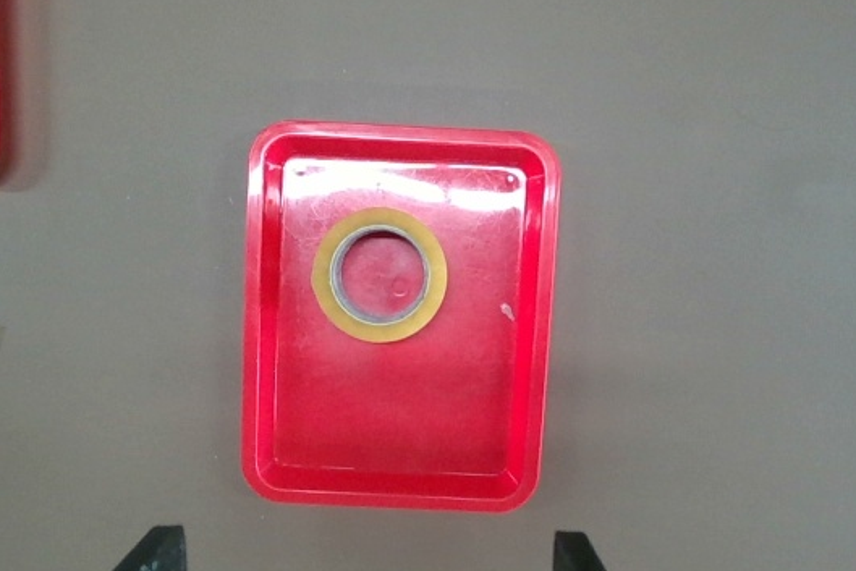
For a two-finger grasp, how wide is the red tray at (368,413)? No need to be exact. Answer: Somewhere near 26 cm.
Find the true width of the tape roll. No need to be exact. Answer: About 11 cm, judging by the image.
